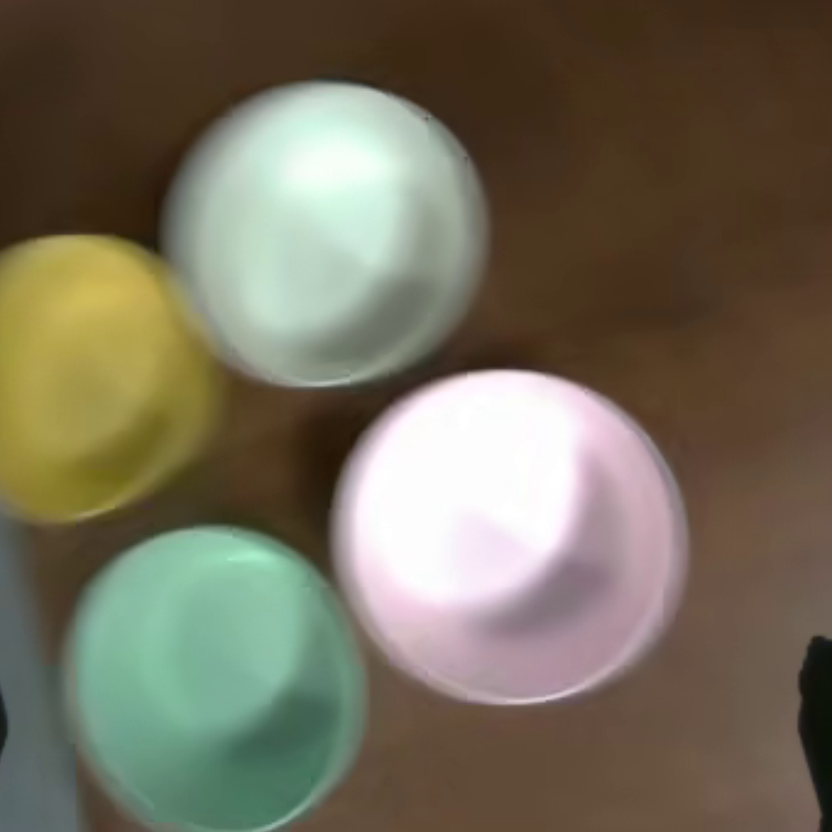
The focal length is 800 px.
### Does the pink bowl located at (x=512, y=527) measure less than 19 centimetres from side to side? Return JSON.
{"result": true}

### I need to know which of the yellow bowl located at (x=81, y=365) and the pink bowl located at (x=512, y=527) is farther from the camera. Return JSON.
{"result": "yellow bowl"}

